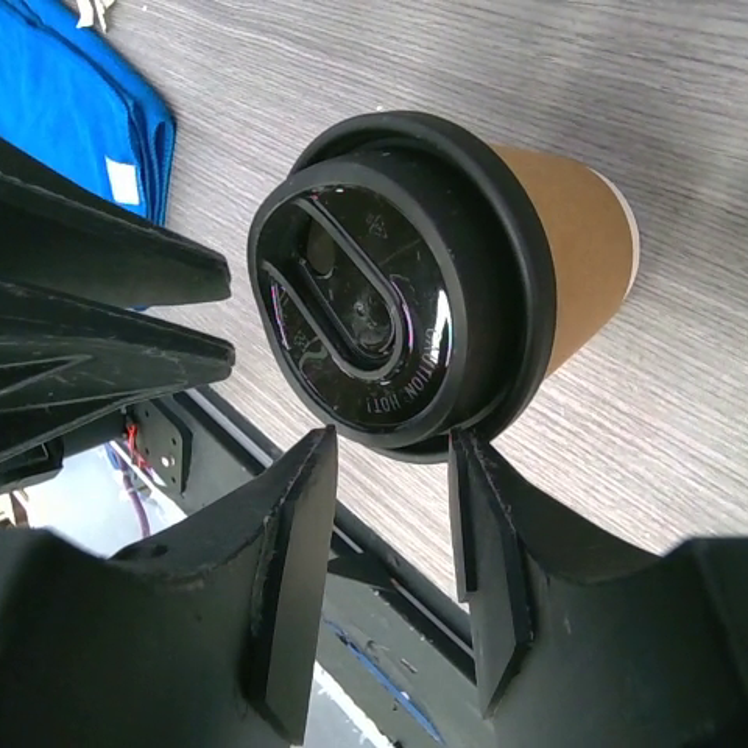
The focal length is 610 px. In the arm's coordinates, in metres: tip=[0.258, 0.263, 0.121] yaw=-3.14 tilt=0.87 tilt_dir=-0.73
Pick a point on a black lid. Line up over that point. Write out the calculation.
Black lid: pixel (399, 257)
Where the gripper would land: (397, 445)
Error right in the image ≈ 0.001 m
Error up in the image ≈ 0.046 m
Image right, in the arm's axes = (cos(yaw), sin(yaw)) = (cos(-3.14), sin(-3.14)) = (-1.000, -0.002)
Image up, in the arm's axes = (-sin(yaw), cos(yaw)) = (0.002, -1.000)
Move = error right · image right + error up · image up = 0.001 · (-1.000, -0.002) + 0.046 · (0.002, -1.000) = (-0.001, -0.046) m
Target = tip + move = (0.258, 0.263) + (-0.001, -0.046) = (0.257, 0.217) m
Distance to move = √((-0.001)² + (-0.046)²) = 0.046 m
Lined up already (within 0.02 m)? 0.046 ≥ 0.02, so no
